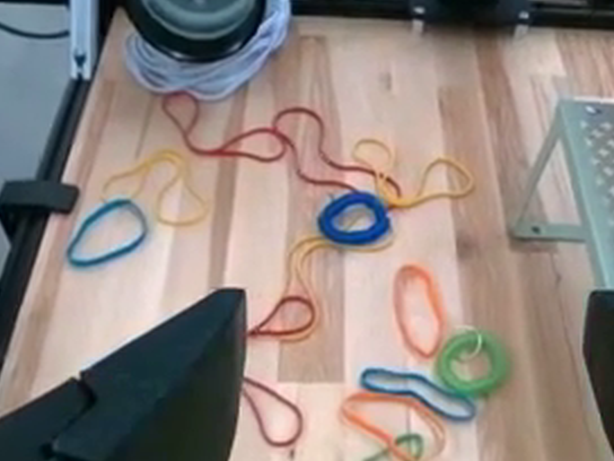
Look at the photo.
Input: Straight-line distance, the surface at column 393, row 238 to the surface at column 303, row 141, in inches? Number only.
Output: 5.0
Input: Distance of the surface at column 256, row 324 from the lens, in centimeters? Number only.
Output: 53.5
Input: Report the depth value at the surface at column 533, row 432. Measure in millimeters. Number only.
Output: 487
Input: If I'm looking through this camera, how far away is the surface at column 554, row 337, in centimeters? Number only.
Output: 53.1
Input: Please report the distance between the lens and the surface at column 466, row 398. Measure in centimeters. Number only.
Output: 49.9
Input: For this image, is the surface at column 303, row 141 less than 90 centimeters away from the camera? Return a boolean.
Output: true
